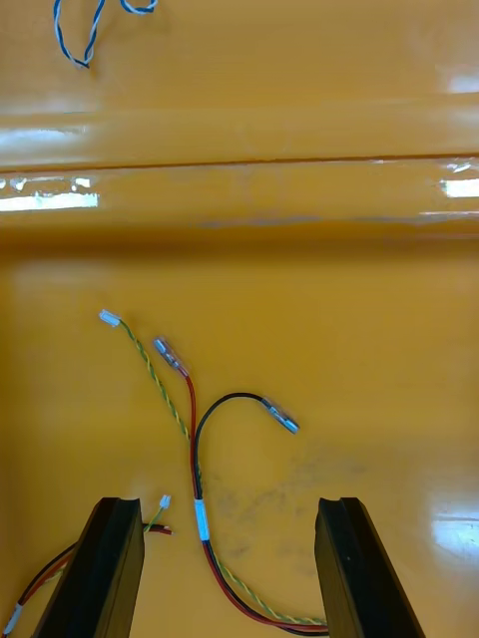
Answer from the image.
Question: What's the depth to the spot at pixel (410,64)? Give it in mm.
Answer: 155 mm.

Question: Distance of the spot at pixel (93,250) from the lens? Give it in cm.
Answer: Roughly 17.9 cm from the viewpoint.

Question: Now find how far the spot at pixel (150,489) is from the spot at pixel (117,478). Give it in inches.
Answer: Roughly 0.7 in in a straight line.

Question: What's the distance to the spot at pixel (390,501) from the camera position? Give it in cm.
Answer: The camera is 19.1 cm from the spot at pixel (390,501).

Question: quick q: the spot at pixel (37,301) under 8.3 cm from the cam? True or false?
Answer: False

